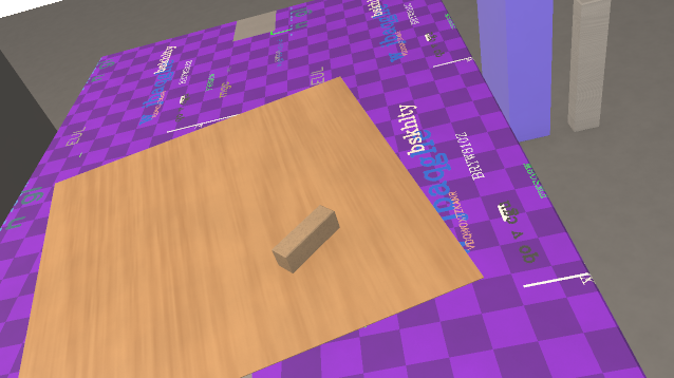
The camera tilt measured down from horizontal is 39°.
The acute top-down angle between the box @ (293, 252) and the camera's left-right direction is 48°.
